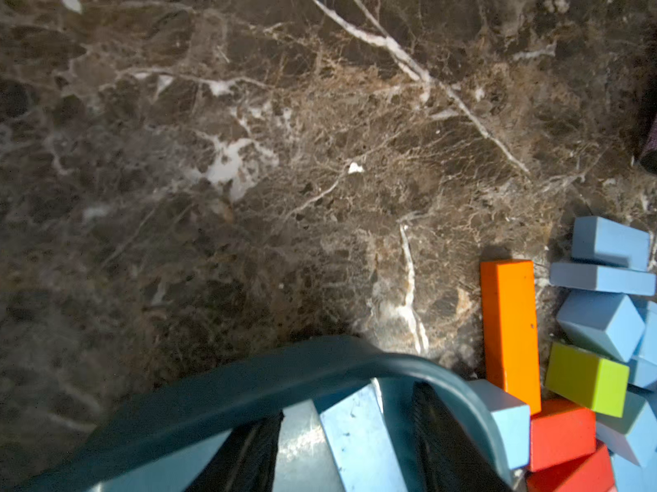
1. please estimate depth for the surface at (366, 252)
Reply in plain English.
It's about 15.2 centimeters away.
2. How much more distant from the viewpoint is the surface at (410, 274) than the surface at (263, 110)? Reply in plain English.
2.2 centimeters.
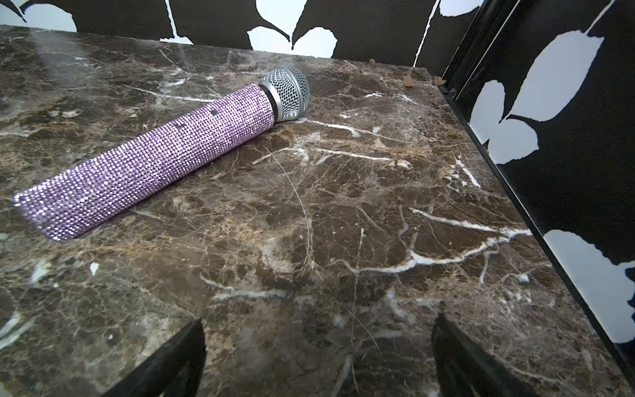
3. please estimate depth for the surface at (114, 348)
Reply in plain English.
It's about 12.2 centimeters away.
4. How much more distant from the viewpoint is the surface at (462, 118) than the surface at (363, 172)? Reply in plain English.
8.4 centimeters.
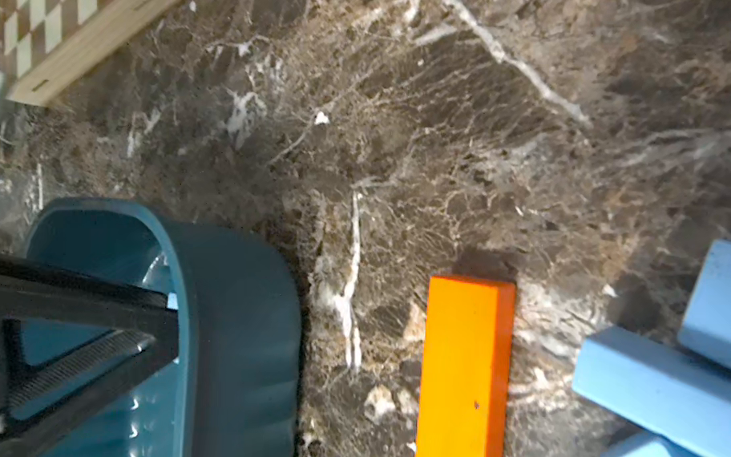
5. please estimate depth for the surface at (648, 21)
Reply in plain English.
It's about 15.7 centimeters away.
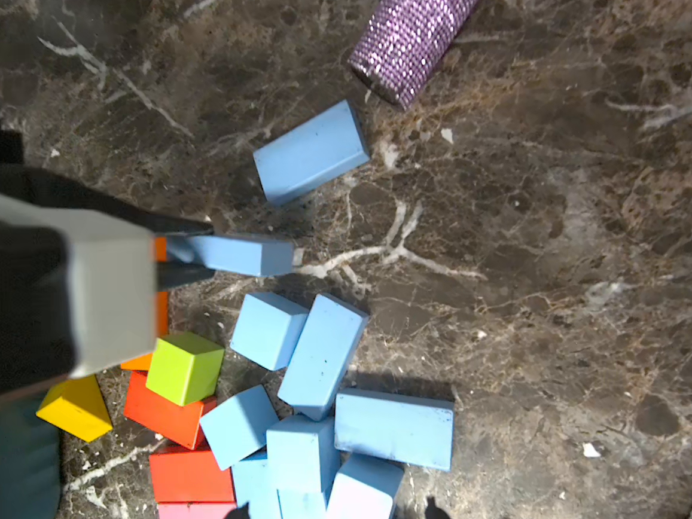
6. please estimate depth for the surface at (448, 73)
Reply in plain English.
It's about 21.8 centimeters away.
